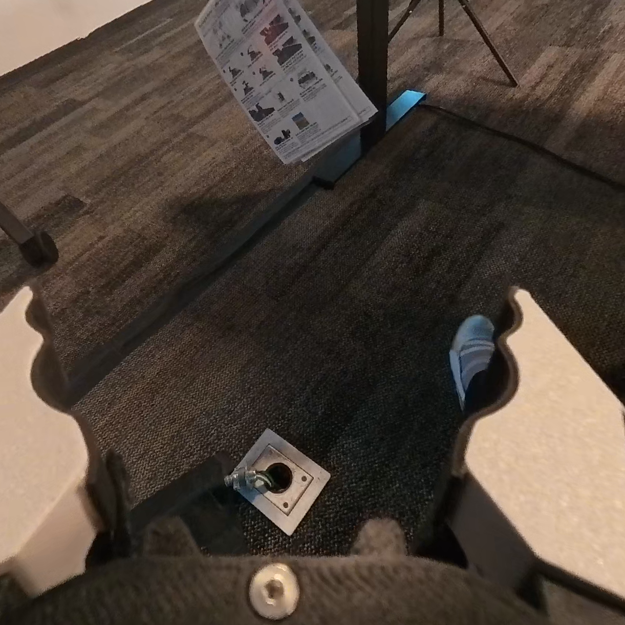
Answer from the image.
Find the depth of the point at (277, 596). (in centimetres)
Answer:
5.2 centimetres
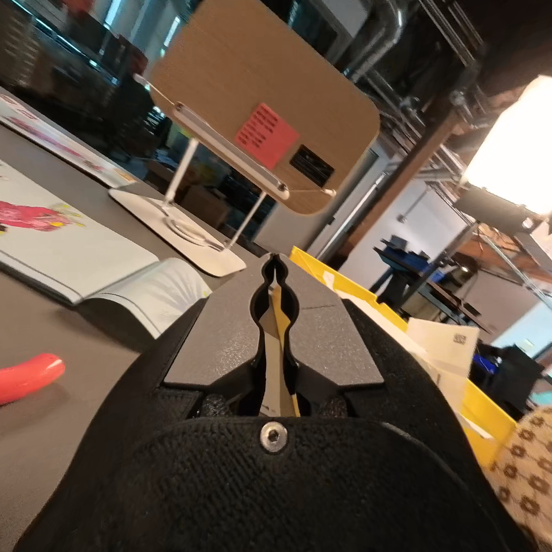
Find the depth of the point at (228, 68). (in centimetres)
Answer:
36.5 centimetres
